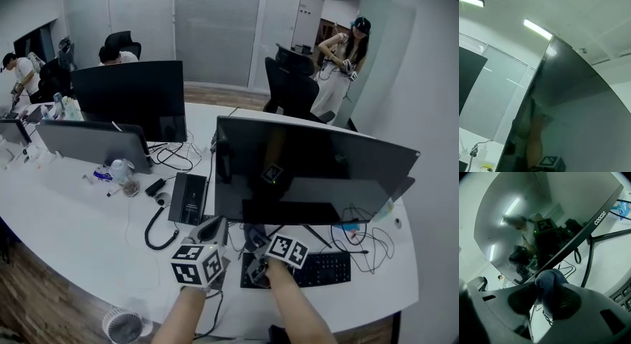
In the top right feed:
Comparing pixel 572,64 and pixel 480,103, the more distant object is pixel 480,103.
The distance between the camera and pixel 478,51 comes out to two thousand five hundred twenty millimetres.
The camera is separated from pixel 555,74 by two hundred two millimetres.
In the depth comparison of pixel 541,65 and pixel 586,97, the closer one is pixel 541,65.
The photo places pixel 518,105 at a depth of two thousand six hundred six millimetres.
